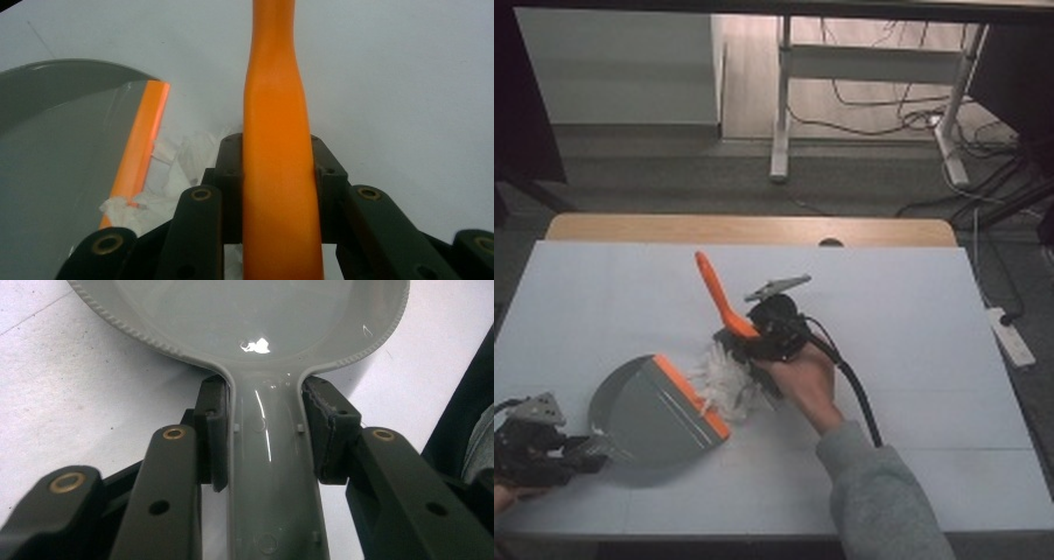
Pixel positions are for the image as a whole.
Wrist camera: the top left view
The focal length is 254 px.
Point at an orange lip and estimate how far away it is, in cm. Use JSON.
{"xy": [135, 153], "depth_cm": 17.6}
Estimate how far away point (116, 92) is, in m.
0.207
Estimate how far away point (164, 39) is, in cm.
22.6
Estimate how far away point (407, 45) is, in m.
0.185
